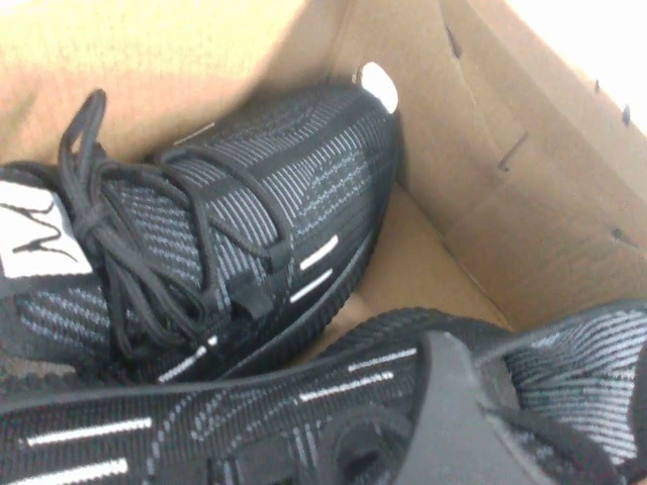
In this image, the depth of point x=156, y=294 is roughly 7 in.
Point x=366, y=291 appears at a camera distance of 12 in.
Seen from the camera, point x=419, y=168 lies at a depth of 12 in.
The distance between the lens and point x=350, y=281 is 11 in.
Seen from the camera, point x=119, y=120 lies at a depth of 10 in.
